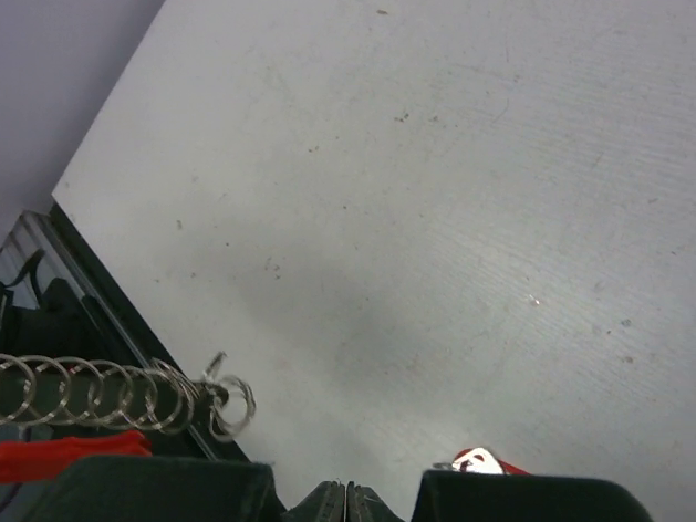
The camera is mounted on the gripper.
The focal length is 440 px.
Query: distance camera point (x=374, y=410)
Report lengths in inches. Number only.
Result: 10.3
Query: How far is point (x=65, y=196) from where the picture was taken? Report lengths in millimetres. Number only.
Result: 565
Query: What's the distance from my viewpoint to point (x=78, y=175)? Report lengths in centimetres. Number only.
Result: 55.8
